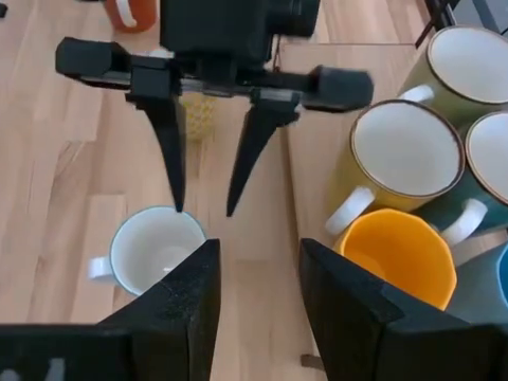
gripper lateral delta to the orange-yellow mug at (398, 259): right by 147 mm
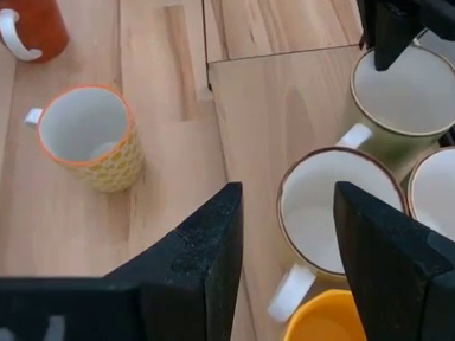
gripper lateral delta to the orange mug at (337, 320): right by 57 mm
